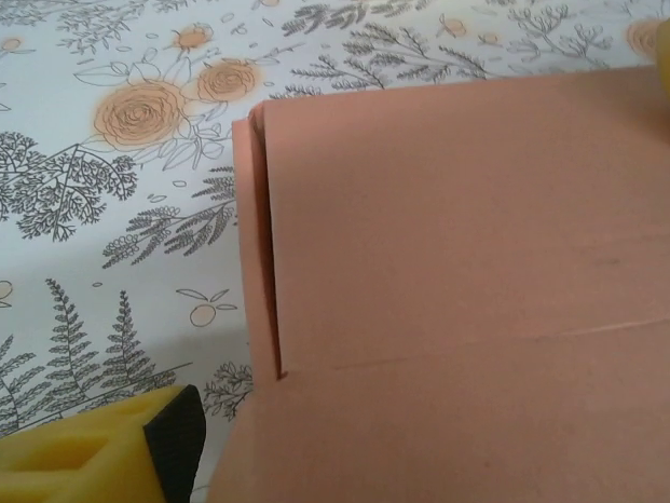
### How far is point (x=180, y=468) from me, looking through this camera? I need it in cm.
I'd say 8.3 cm.

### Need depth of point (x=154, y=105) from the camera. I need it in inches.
It's about 7.5 in away.

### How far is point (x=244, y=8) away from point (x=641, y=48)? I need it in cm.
I'd say 20.6 cm.

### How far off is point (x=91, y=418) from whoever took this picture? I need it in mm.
The camera is 76 mm from point (x=91, y=418).

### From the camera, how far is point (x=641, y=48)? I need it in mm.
208 mm, roughly.

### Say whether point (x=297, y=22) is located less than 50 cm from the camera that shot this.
yes

